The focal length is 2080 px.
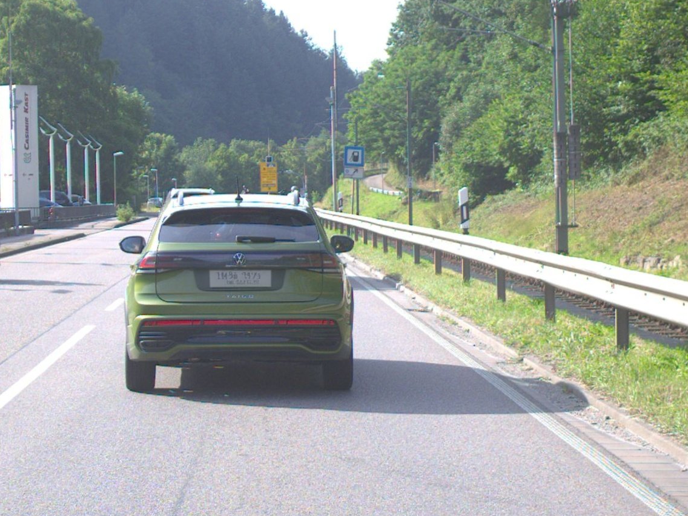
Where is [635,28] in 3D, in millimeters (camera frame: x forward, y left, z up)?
(78999, -11019, 8624)

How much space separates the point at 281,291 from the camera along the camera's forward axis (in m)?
14.6

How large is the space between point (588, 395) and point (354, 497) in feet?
18.0

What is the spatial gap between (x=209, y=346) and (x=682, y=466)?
12.8 feet

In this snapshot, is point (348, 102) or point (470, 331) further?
point (348, 102)

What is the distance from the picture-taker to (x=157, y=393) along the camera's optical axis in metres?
15.0

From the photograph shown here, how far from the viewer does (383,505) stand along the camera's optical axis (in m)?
10.3

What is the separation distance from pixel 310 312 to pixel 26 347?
6417mm

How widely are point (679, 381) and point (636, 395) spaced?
0.37 meters

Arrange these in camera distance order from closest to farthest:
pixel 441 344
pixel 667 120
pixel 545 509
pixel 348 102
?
pixel 545 509, pixel 441 344, pixel 348 102, pixel 667 120

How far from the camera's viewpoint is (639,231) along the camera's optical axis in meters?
60.8

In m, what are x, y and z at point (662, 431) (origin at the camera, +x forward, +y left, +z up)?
(12.84, -1.95, -1.06)

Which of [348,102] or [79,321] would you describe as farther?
[348,102]

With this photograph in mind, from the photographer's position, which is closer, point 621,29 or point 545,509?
point 545,509

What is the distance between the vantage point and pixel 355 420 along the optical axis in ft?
46.5

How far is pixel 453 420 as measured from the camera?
14145mm

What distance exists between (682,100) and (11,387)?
6061 cm

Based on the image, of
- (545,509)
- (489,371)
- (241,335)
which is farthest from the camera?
(489,371)

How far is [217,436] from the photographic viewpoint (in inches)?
523

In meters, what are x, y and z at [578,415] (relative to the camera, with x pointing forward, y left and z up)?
(14.48, -1.62, -1.08)

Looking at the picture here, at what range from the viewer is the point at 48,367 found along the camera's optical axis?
18.0 m

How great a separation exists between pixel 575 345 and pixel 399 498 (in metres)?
7.96

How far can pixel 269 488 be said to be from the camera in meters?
10.8
